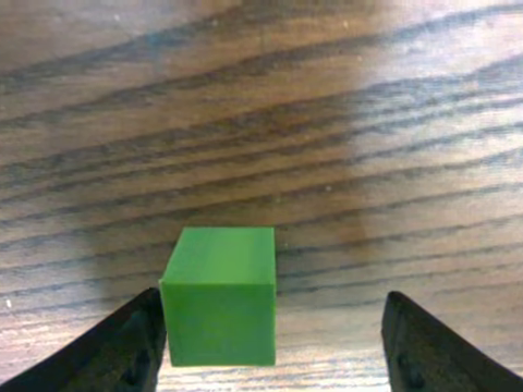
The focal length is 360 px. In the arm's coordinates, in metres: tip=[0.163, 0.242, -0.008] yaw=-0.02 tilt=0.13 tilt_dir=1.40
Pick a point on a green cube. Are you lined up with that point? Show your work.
Green cube: at (219, 296)
Where the gripper would land: (270, 309)
Offset right in the image ≈ -0.011 m
Offset up in the image ≈ 0.017 m
Image right, in the arm's axes = (cos(yaw), sin(yaw)) = (cos(-0.02), sin(-0.02)) = (1.000, -0.020)
Image up, in the arm's axes = (-sin(yaw), cos(yaw)) = (0.020, 1.000)
Move = offset right × image right + offset up × image up = -0.011 × (1.000, -0.020) + 0.017 × (0.020, 1.000) = (-0.011, 0.017) m
Goal = tip + move = (0.163, 0.242) + (-0.011, 0.017) = (0.152, 0.259) m
Distance to move = √((-0.011)² + 0.017²) = 0.02025 m
Lined up (within 0.02 m)? 0.02025 ≥ 0.02, so no
